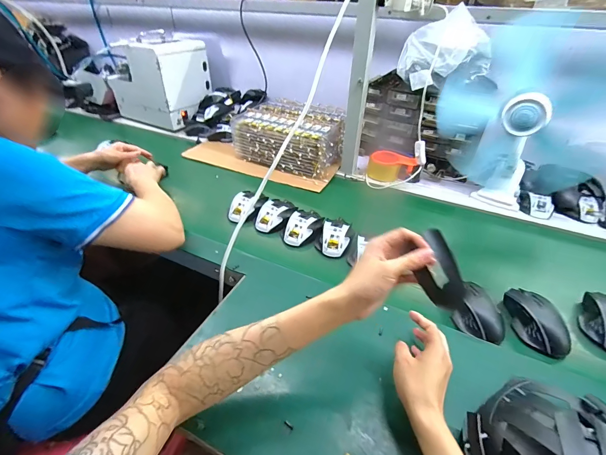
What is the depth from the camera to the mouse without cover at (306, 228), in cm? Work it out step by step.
Edge pixels: (313, 211), (289, 246)
Actual size across the line of sight ≈ 9.3 cm
Size in the image = √((313 - 289)² + (246 - 211)²) = 42 px
Focal length ≈ 310 px
Depth = focal length × actual size / size in the image = 310 × 9.3 / 42 = 68.6 cm
